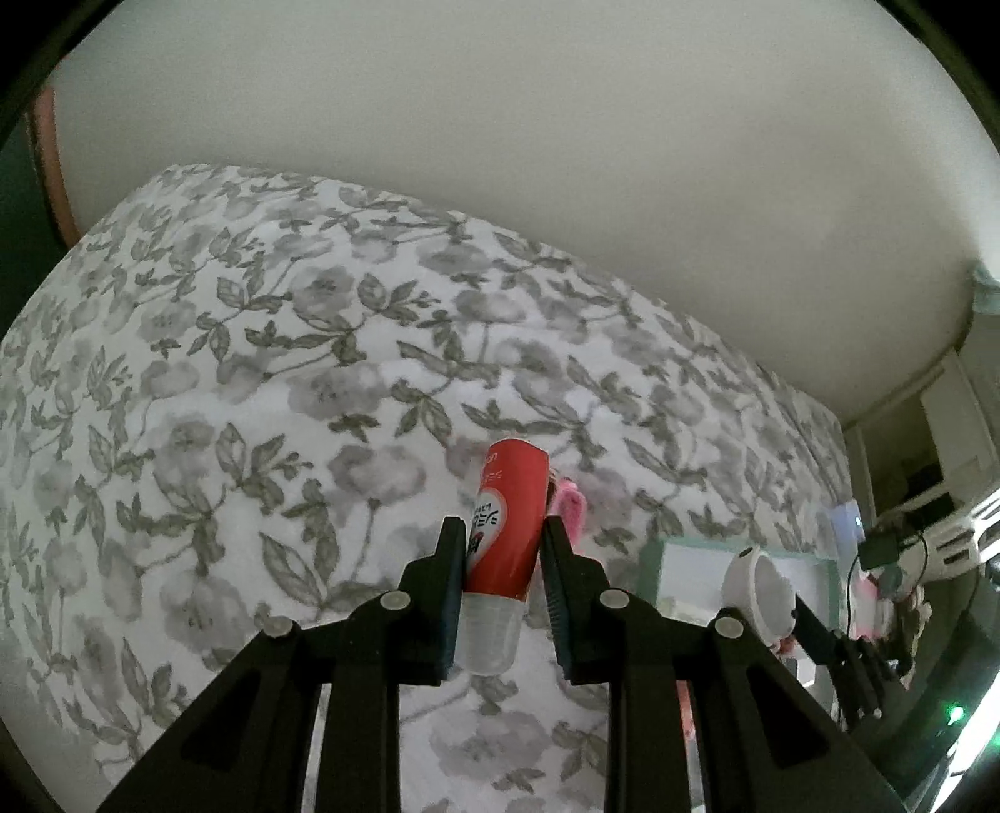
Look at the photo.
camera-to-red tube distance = 111 millimeters
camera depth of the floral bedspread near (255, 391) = 253 millimeters
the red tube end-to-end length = 50 millimeters
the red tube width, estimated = 21 millimeters
